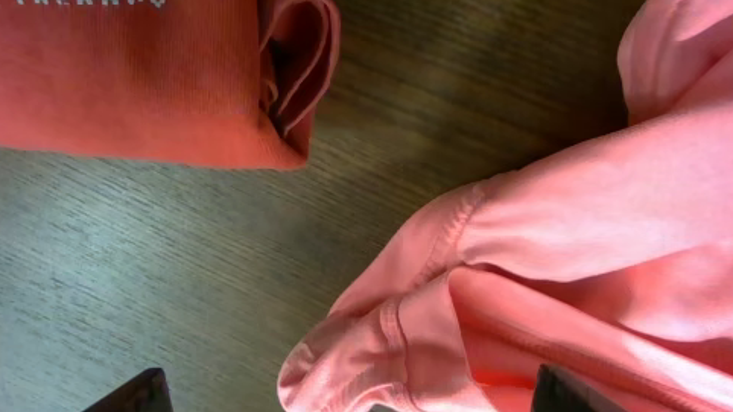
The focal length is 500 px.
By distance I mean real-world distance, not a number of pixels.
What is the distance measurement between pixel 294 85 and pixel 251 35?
1.8cm

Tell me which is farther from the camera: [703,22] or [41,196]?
[41,196]

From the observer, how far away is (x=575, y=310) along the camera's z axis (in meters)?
0.140

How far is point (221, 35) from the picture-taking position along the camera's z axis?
110 millimetres

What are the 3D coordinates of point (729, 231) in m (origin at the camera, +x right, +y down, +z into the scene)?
(0.089, 0.006, 0.122)

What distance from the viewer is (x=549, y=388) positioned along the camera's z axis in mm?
88

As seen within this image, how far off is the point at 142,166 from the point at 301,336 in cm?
8.4

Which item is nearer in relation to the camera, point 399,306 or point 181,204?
point 399,306

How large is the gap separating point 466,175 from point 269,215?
67 mm

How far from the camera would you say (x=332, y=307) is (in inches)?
6.38

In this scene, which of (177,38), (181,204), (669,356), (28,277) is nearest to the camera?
(177,38)

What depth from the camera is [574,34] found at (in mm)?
133

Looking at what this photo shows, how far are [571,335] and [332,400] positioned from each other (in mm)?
75

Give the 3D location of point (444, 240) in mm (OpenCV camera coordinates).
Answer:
(22, 10, 140)

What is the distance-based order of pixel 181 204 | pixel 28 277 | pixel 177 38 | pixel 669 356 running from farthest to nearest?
1. pixel 28 277
2. pixel 181 204
3. pixel 669 356
4. pixel 177 38

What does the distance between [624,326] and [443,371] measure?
0.053m

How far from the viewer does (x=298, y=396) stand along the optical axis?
15.9cm

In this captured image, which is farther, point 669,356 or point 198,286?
point 198,286

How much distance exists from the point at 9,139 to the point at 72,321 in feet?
0.327

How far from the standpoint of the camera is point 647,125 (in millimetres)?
118

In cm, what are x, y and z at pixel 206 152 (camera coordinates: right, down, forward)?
(-4.1, -1.3, 12.5)

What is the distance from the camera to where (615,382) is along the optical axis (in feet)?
0.476

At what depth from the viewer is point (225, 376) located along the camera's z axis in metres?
0.197
